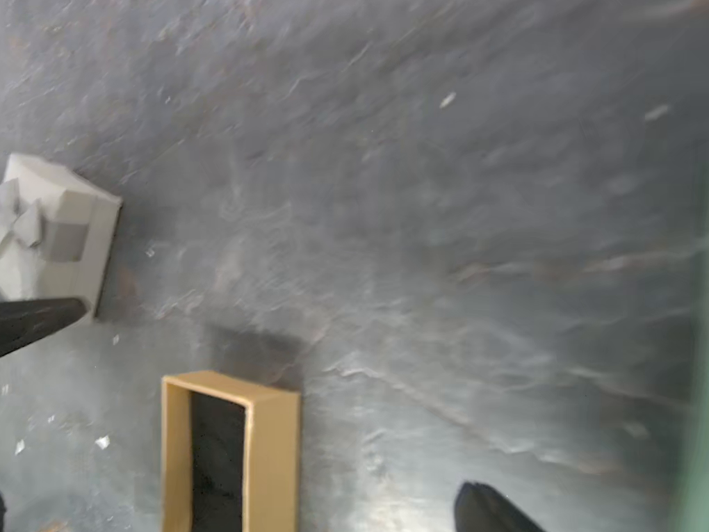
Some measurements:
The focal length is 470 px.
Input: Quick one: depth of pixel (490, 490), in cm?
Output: 10.0
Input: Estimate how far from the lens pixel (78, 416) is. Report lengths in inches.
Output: 9.8
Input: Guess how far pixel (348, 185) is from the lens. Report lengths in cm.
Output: 16.2
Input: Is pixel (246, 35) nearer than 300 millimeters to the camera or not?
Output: yes
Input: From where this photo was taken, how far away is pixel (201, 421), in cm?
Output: 17.6
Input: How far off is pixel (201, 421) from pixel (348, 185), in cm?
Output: 10.1
